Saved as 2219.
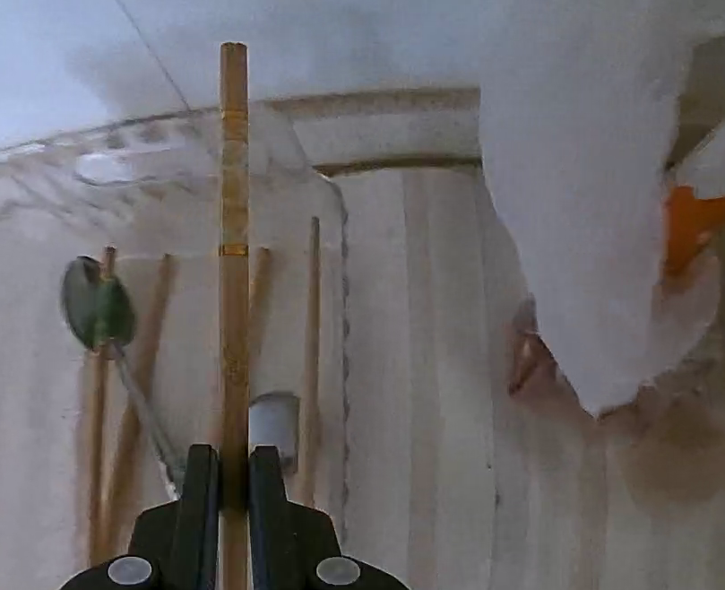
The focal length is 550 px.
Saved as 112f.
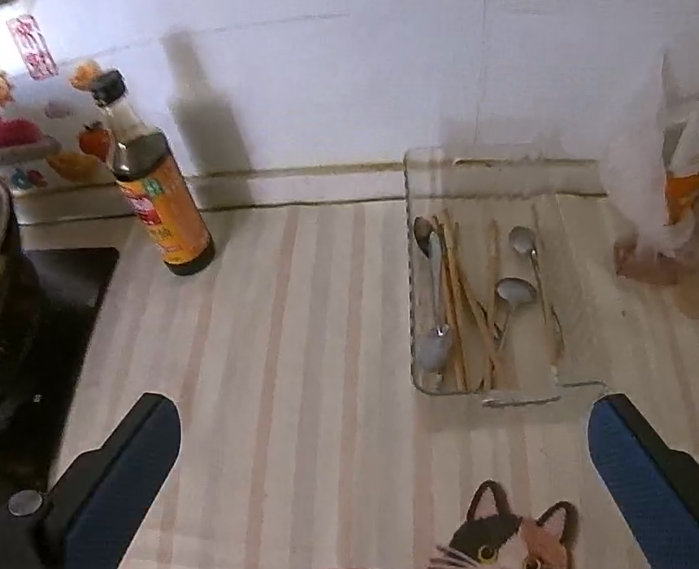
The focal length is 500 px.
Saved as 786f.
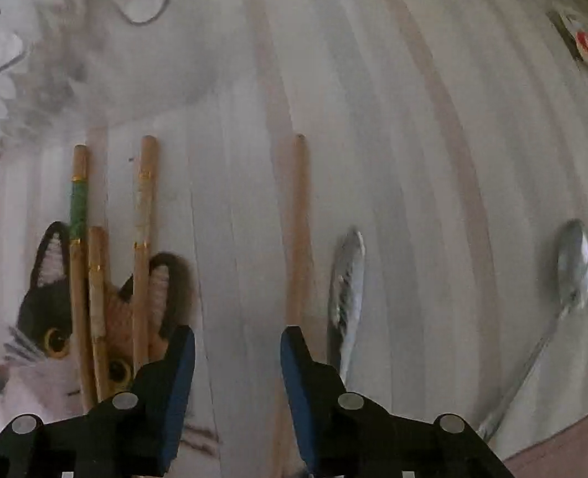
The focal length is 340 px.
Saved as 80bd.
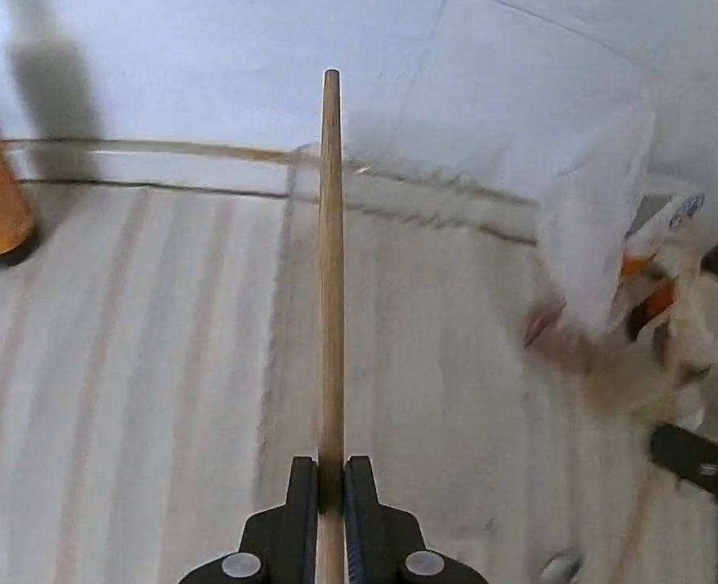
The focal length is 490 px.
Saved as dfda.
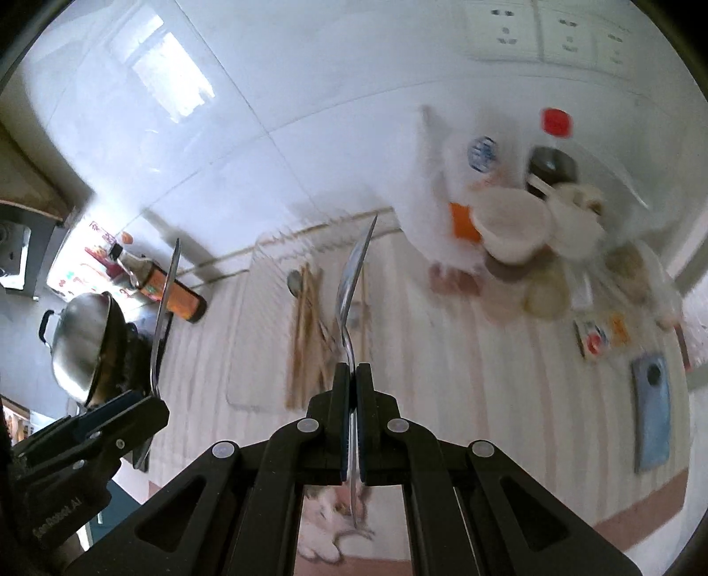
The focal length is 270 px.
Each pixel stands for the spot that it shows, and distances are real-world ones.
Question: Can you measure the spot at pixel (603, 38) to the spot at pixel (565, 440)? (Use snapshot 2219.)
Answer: Looks like 177 mm.

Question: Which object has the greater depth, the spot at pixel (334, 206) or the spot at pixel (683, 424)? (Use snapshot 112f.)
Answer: It would be the spot at pixel (334, 206).

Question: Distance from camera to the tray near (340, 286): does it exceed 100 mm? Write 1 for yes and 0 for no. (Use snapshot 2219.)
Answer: 1

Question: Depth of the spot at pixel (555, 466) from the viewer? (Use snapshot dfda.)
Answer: Roughly 211 mm.

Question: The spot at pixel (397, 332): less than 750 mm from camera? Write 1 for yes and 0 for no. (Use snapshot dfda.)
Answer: 1

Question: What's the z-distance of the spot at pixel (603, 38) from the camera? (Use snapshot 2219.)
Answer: The spot at pixel (603, 38) sits about 128 mm away.

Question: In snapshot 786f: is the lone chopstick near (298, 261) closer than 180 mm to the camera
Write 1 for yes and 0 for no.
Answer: 1

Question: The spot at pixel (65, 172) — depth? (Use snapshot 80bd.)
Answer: Around 394 mm.

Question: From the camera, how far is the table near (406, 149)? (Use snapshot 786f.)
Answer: Maybe 131 mm.

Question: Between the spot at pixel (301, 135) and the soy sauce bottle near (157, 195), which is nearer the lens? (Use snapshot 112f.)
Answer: I'd say the soy sauce bottle near (157, 195).

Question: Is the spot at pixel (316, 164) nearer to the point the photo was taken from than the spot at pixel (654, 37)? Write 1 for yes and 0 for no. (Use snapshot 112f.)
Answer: 0

